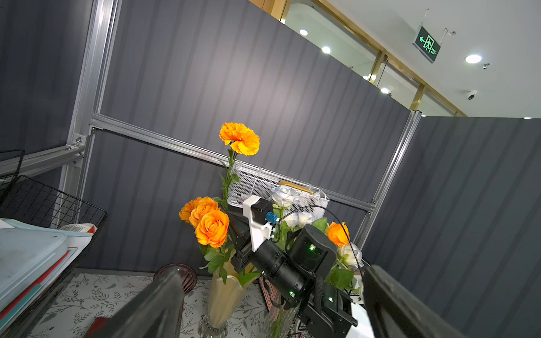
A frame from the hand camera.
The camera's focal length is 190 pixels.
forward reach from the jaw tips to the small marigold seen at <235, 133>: 0.303 m.
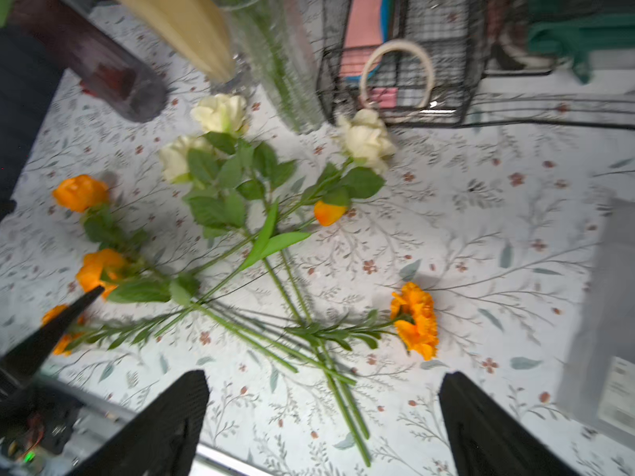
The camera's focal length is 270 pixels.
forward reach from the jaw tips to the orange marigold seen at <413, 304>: 0.170 m.
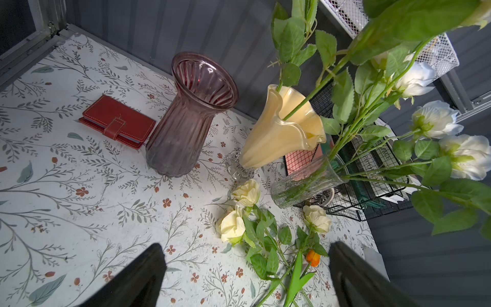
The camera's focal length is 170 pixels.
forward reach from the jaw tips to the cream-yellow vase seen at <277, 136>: 0.238 m.
